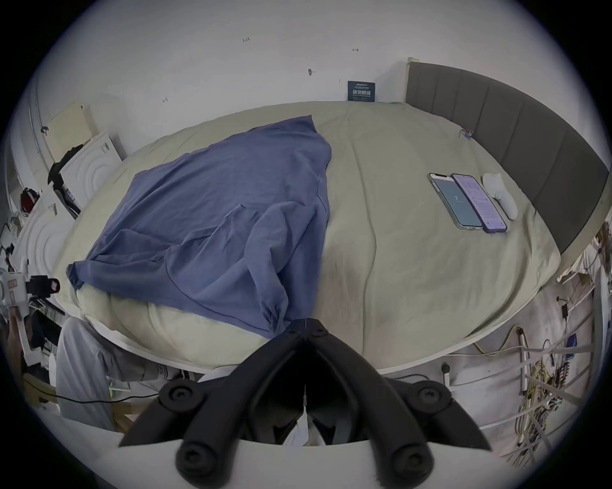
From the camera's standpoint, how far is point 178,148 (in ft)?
1.743

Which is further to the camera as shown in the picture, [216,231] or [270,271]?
[216,231]

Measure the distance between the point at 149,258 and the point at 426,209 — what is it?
1.491 ft

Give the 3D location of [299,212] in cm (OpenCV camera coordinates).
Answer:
(-0.8, -4.1, 23.1)

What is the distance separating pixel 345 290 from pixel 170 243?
0.882 feet

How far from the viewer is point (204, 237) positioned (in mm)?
234

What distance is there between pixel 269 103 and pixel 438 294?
1.218 metres

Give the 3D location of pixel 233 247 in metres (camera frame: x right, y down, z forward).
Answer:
(-0.091, 0.004, 0.217)

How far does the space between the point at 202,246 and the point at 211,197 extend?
0.118 m

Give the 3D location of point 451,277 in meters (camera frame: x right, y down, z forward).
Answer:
(0.188, 0.042, 0.183)

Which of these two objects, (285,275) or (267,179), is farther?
(267,179)

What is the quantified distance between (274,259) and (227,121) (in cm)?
83.7

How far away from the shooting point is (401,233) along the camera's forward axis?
227 mm

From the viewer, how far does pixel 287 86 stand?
795 mm

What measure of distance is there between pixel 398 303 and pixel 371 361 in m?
0.069

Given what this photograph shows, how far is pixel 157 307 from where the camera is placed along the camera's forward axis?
0.186 m

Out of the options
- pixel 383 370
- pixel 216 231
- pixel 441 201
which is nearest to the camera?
pixel 383 370

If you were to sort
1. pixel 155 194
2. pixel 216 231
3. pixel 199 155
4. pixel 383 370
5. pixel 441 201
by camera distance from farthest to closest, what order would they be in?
pixel 199 155 > pixel 155 194 > pixel 441 201 > pixel 216 231 > pixel 383 370

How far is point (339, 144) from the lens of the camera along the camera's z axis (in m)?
0.380

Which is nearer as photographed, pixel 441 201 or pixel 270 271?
pixel 270 271

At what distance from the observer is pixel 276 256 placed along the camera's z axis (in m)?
0.187

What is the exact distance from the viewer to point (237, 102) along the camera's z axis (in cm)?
83.9

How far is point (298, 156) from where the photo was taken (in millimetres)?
330
